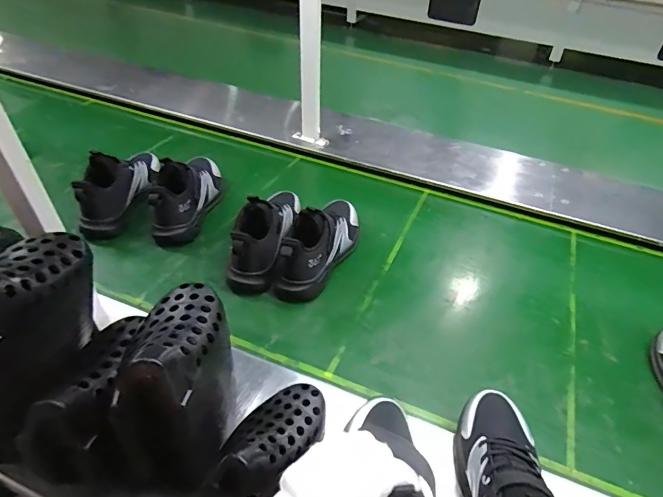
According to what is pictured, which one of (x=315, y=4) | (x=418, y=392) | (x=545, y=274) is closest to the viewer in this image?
(x=418, y=392)

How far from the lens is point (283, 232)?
2.463 feet

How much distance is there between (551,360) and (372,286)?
0.306 metres

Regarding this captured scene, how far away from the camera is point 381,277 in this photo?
0.737 meters

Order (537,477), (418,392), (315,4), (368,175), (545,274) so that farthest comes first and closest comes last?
(368,175)
(315,4)
(545,274)
(418,392)
(537,477)

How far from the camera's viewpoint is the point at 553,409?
1.792 ft

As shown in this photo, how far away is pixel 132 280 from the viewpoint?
2.406ft

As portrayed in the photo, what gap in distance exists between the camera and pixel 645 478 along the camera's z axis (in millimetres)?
487

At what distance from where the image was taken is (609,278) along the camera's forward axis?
0.730 metres

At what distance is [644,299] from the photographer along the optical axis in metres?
0.681

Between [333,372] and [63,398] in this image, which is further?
[333,372]

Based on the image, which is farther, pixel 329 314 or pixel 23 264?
pixel 329 314

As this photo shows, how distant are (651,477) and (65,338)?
2.303ft

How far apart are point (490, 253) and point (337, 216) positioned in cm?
32.2

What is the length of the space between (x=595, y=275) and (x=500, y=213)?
9.40 inches

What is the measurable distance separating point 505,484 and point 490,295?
39.1 cm

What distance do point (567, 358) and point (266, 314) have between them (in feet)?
1.572

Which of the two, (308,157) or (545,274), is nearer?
(545,274)

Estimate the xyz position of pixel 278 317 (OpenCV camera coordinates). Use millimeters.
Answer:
(-82, 110, 661)

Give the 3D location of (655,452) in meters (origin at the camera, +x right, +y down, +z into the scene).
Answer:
(0.435, 0.274, 0.512)

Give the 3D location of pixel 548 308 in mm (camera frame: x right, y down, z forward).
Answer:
(373, 103, 669)

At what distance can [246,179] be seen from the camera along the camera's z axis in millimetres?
1020

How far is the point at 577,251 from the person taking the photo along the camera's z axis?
31.14 inches
